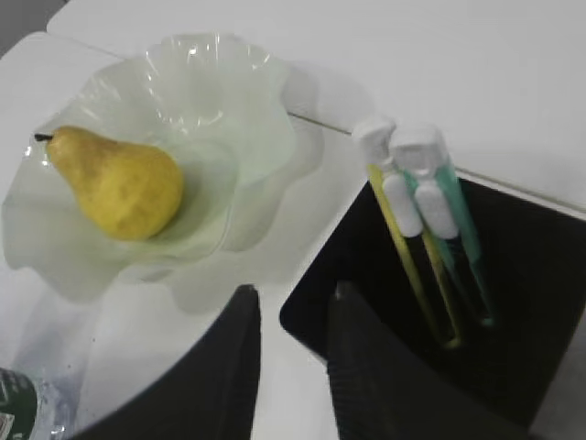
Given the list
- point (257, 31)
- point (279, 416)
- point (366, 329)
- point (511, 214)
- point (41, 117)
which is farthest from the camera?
point (41, 117)

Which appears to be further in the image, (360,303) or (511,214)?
(511,214)

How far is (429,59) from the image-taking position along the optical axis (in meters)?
0.326

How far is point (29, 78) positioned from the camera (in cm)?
54.1

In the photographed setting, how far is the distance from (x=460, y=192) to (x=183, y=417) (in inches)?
4.35

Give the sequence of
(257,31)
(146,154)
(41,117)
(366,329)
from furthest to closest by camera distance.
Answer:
(41,117), (257,31), (146,154), (366,329)

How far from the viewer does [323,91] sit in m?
0.348

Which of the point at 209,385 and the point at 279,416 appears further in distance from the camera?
the point at 279,416

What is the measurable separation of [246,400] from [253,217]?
210mm

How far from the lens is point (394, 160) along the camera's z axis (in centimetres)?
14.8

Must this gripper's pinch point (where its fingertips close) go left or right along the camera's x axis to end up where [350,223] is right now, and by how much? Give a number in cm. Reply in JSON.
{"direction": "right", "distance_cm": 2.1}

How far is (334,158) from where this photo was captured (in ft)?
1.007

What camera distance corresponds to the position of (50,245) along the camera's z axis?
295 mm

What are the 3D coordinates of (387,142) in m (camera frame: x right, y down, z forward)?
(0.030, -0.019, 0.145)

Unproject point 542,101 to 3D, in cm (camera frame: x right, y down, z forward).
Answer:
(14.9, -6.1, 27.3)

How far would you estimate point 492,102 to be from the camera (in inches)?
11.26

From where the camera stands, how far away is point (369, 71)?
34.1 centimetres

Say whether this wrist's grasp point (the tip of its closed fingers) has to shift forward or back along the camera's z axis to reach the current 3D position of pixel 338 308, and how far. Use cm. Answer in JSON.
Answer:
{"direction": "back", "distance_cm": 1.9}

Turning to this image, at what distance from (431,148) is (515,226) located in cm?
3.5

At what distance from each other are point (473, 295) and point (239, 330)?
0.414 ft

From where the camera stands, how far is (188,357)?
83mm

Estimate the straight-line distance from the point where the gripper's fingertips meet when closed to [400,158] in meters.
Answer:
0.055

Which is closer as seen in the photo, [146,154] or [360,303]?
[360,303]

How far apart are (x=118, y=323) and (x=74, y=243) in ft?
0.208

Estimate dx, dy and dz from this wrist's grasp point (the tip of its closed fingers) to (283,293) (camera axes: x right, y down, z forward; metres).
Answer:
(-0.005, 0.028, 0.142)

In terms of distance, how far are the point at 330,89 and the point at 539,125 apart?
148mm

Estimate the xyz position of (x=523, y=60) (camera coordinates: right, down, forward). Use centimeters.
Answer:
(14.8, -9.2, 29.5)
